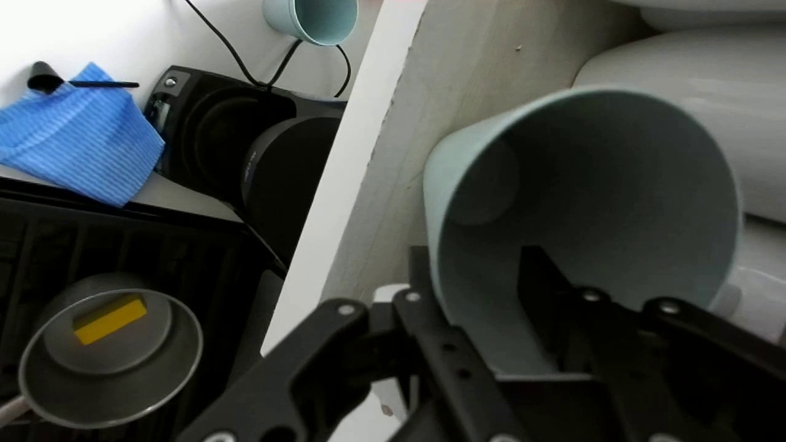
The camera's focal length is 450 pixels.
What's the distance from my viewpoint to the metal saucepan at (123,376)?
Around 25.0 inches.
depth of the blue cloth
Around 22.4 inches.
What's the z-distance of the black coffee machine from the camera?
Around 16.0 inches.
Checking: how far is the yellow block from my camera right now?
Around 22.8 inches.
